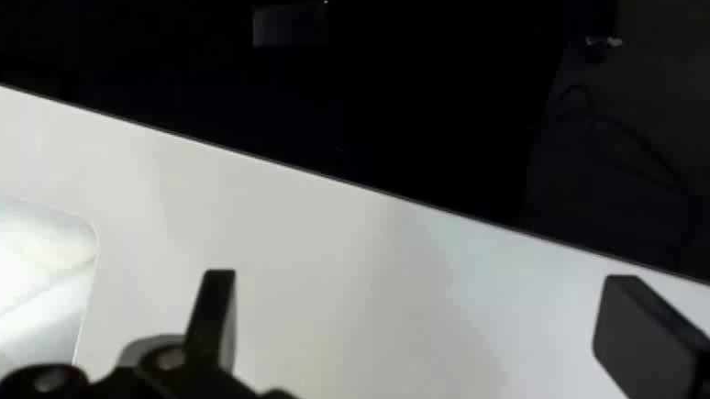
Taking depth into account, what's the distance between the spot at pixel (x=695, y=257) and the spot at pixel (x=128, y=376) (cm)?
Close to 146.6 centimetres.
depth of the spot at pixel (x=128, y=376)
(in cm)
I'd estimate 11.1 centimetres.
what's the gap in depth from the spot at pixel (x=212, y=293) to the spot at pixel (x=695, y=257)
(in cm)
The spot at pixel (x=695, y=257) sits 125.6 centimetres further back.
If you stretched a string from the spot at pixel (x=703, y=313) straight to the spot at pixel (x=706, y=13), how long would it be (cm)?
Close to 109.9 centimetres.
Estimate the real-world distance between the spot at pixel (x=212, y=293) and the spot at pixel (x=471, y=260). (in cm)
Estimated: 34.8 centimetres.
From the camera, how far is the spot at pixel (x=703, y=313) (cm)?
Approximately 45.3 centimetres.
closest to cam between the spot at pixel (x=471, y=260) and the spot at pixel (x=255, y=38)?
Closer: the spot at pixel (x=471, y=260)
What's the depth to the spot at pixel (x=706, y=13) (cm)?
136.6 centimetres, roughly.
